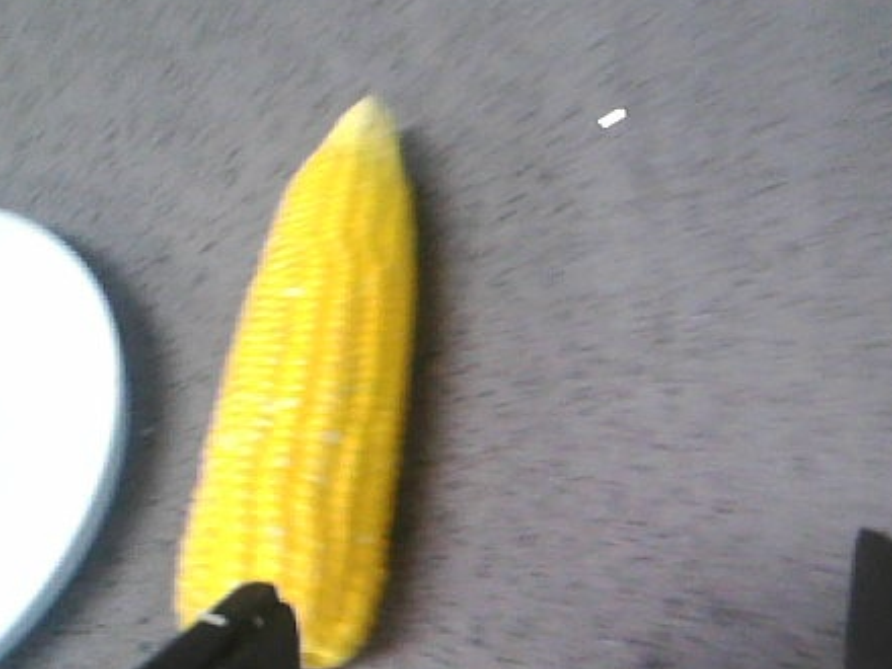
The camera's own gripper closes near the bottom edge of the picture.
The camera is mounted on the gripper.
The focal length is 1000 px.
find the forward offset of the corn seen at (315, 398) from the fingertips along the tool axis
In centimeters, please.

Approximately 14.7 cm.

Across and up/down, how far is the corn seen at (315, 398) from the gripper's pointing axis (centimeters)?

Left 6.9 cm, down 2.8 cm.

